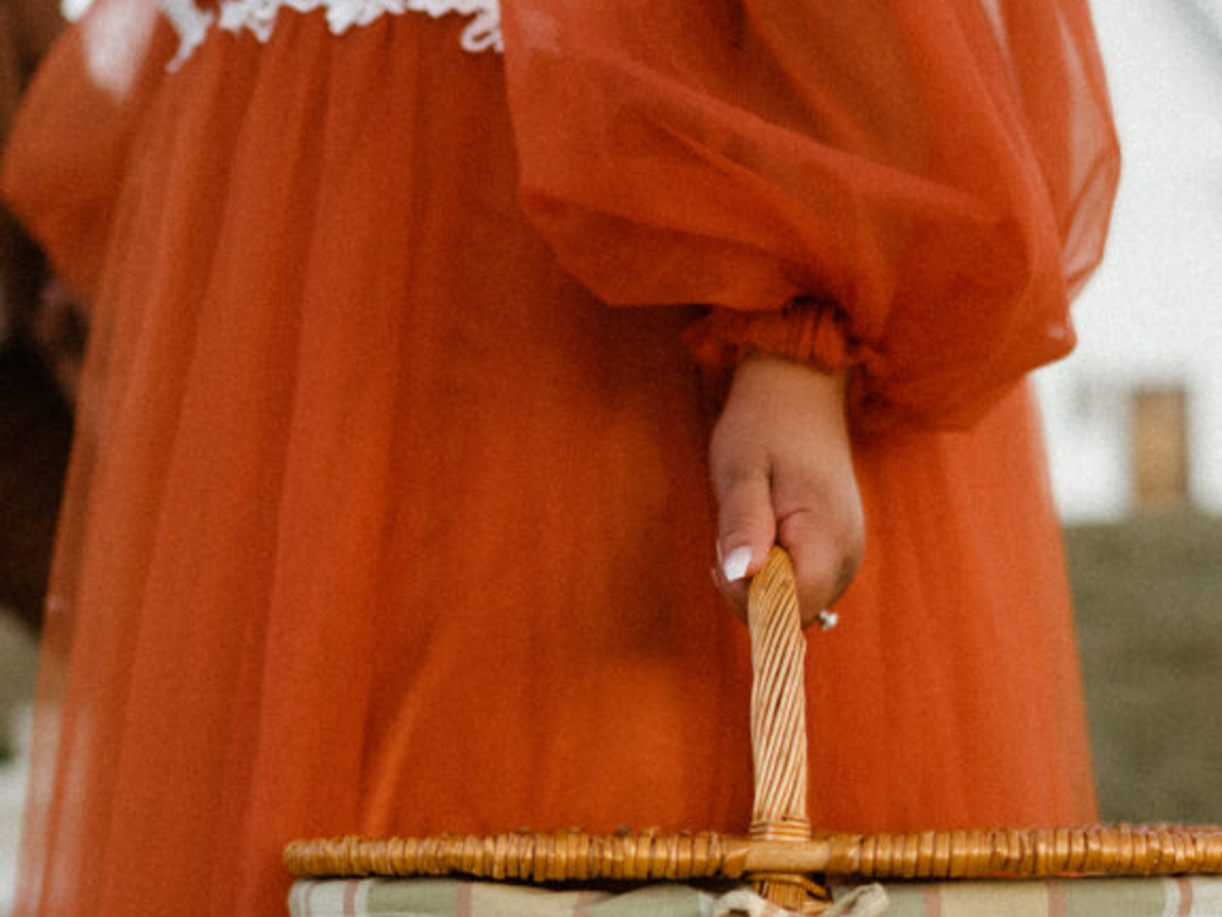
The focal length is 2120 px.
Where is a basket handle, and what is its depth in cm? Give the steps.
Pixel: (777, 716)
Edge pixels: (777, 546), (781, 903)
Apparent size = √((781 - 777)² + (903 - 546)²) = 357 px
Actual size ≈ 14.5 cm
Depth = focal length · actual size / apparent size = 2120 · 14.5 / 357 = 86.1 cm
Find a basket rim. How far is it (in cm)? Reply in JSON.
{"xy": [796, 858], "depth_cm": 82.6}
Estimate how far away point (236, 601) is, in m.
1.044
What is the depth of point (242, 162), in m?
1.088
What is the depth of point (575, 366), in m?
1.039
